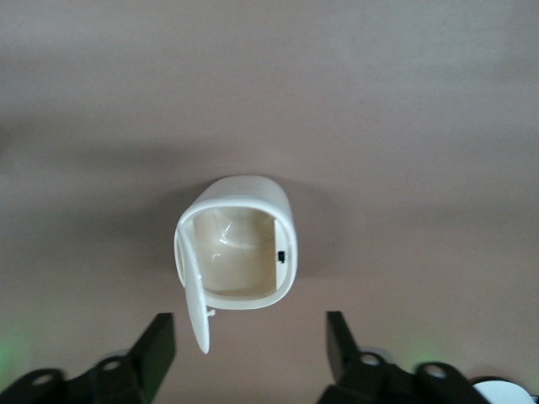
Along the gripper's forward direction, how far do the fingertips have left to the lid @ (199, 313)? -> ~18.2 cm
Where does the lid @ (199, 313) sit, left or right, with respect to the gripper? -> Left
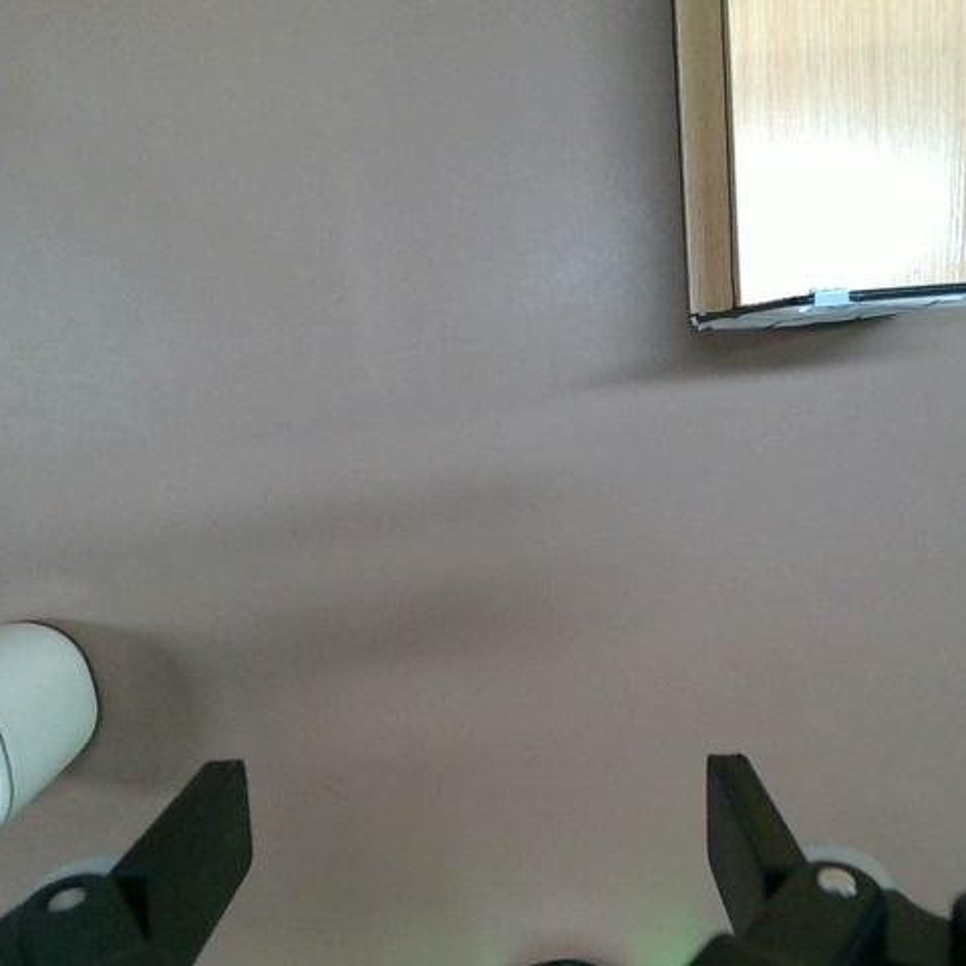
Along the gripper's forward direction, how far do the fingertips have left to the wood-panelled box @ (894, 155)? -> ~29.7 cm
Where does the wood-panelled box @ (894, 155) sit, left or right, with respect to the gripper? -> Right
